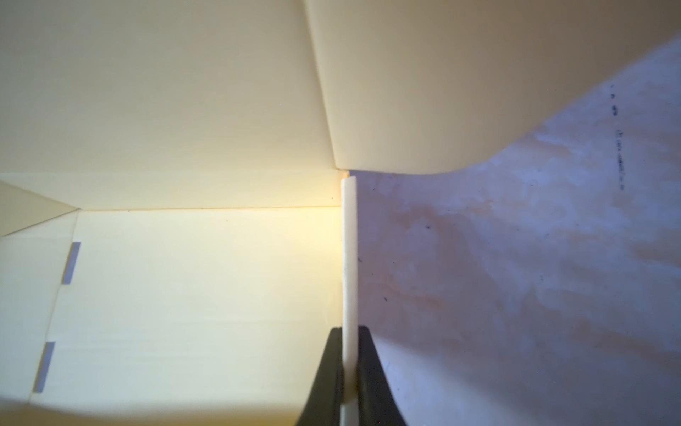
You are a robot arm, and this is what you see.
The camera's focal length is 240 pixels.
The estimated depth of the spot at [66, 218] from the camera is 0.154 m.
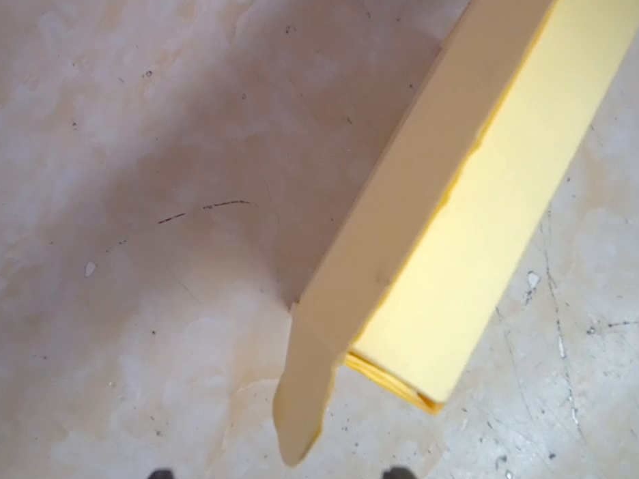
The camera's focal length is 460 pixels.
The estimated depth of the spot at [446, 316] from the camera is 0.132 m.
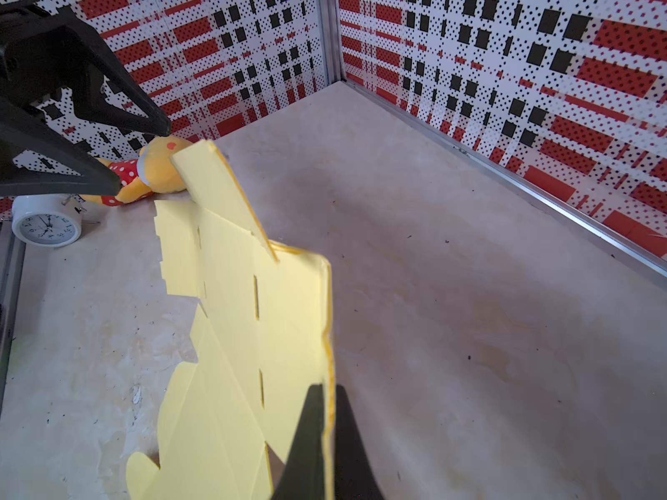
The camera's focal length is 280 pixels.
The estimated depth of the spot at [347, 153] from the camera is 0.516 m.
